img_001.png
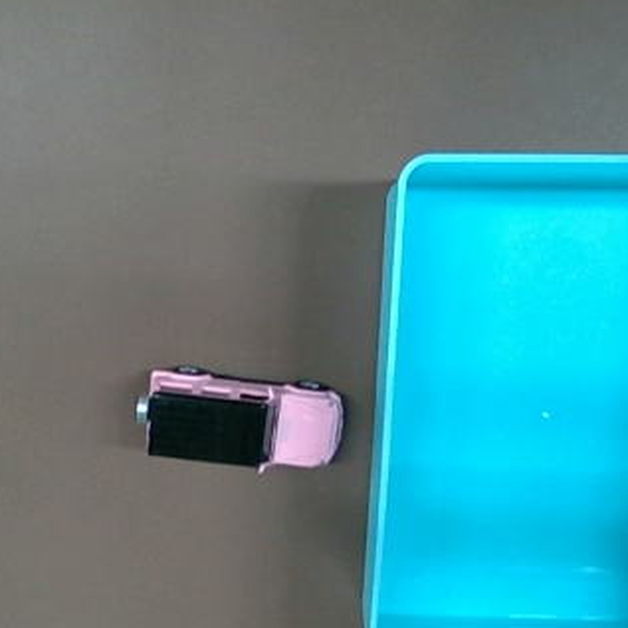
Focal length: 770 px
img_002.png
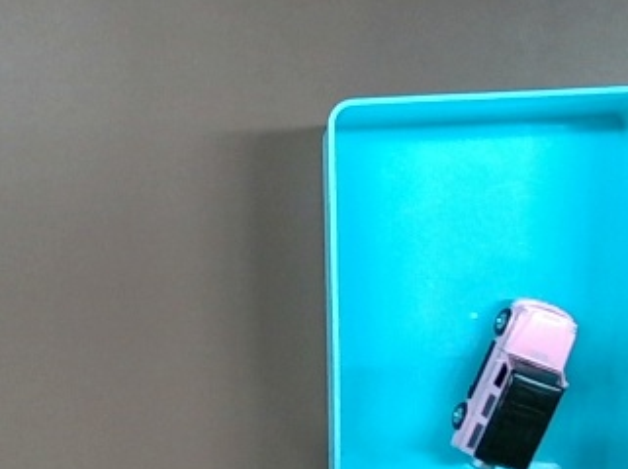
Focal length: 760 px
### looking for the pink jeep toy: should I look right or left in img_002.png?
Right

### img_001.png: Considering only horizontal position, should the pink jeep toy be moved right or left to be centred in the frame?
Right

